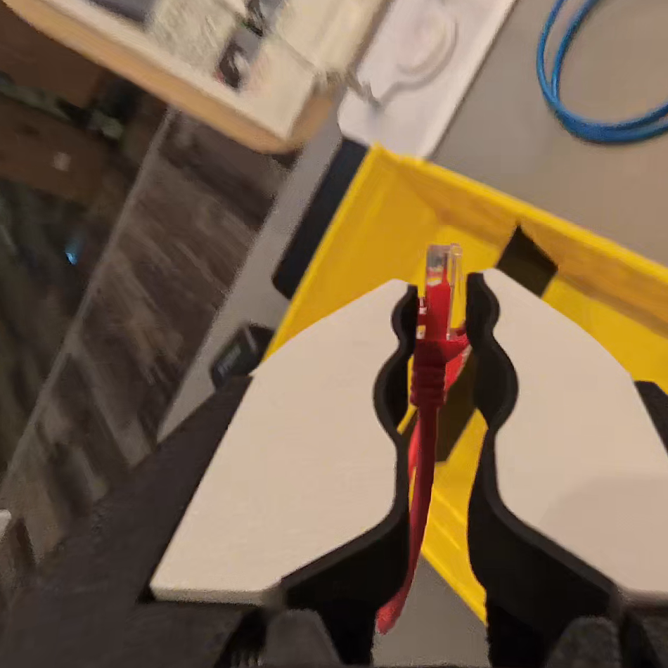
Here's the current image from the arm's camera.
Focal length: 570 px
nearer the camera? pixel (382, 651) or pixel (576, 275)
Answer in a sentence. Between pixel (382, 651) and pixel (576, 275), the one more in the foreground is pixel (576, 275).
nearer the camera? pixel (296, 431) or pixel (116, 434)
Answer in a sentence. Between pixel (296, 431) and pixel (116, 434), the one more in the foreground is pixel (296, 431).
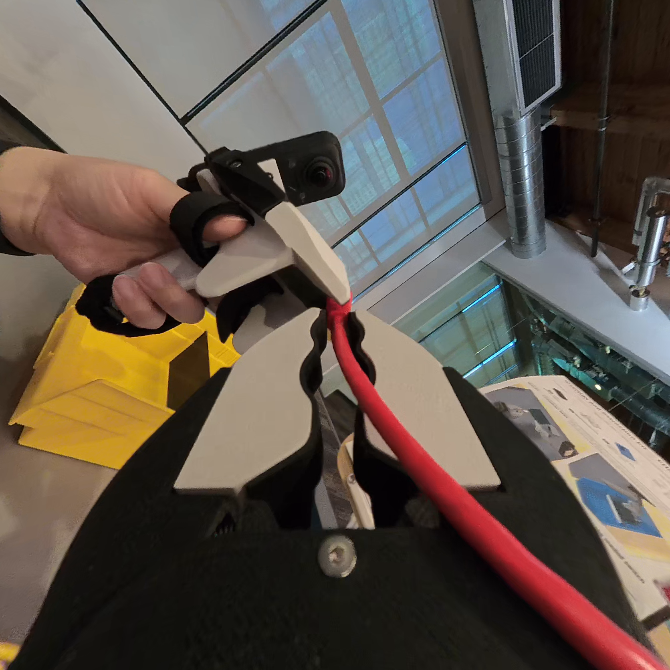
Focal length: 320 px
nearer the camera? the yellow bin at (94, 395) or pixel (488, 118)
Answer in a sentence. Between the yellow bin at (94, 395) and pixel (488, 118), the one more in the foreground is the yellow bin at (94, 395).
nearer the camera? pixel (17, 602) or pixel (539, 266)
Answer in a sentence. Between pixel (17, 602) and pixel (539, 266), the one more in the foreground is pixel (17, 602).
